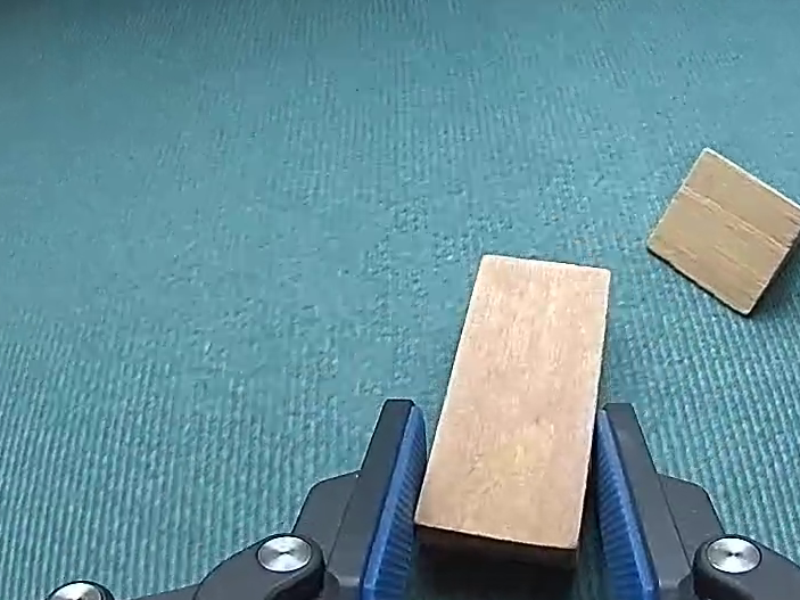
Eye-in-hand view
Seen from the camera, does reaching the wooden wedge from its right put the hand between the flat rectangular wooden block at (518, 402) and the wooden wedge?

no

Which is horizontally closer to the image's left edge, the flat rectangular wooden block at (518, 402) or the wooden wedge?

the flat rectangular wooden block

